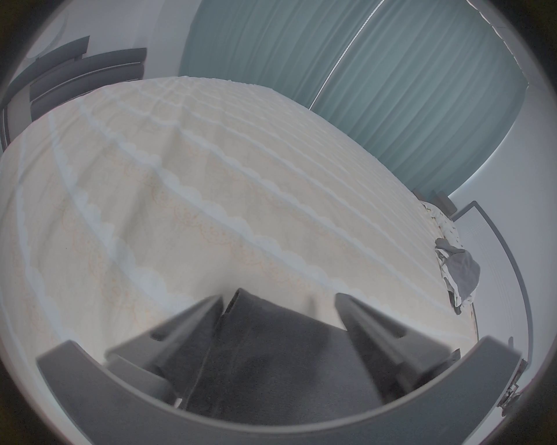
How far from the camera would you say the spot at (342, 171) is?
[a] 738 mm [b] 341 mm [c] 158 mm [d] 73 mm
b
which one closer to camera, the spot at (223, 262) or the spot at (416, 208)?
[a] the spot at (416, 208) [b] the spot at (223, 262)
b
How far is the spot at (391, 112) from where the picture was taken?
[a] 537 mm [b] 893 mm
b
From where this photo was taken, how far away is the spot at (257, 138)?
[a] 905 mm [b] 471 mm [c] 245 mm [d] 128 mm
c
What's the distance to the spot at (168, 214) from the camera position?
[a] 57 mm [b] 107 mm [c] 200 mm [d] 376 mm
b
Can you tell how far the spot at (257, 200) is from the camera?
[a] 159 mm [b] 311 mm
a
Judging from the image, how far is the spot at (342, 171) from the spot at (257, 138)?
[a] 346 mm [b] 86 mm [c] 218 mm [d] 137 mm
c
